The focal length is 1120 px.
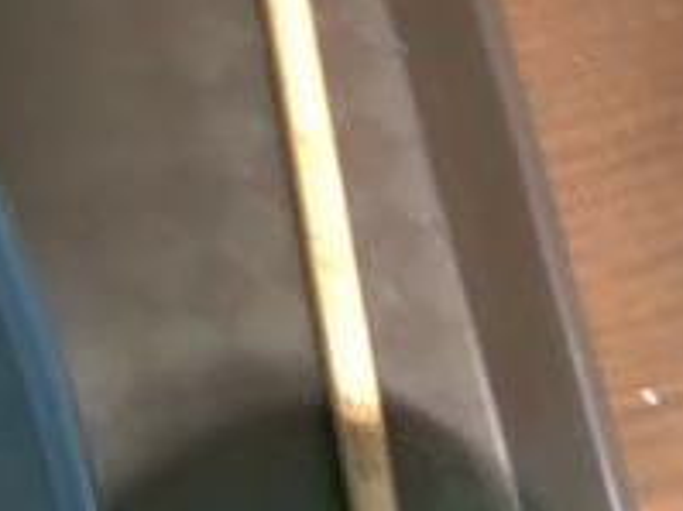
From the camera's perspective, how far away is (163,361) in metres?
0.196

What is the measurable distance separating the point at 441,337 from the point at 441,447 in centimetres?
2.0

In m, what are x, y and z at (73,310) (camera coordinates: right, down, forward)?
(-0.047, 0.010, 0.190)

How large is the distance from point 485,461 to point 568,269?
0.042 metres

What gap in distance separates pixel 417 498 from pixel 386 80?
0.255 feet

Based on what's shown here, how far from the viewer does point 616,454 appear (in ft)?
0.772

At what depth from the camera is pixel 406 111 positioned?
21.8 cm

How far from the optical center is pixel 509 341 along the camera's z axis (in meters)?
0.226

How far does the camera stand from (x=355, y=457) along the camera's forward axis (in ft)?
0.686

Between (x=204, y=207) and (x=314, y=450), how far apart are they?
48mm

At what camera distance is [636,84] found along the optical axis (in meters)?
0.244

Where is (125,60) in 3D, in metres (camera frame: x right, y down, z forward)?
(-0.039, -0.035, 0.196)

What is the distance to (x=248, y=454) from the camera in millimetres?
202

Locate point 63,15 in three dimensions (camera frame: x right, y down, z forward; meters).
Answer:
(-0.049, -0.043, 0.192)

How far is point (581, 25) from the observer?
0.787 feet

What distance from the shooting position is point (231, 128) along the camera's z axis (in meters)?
0.204

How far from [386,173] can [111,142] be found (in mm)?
53
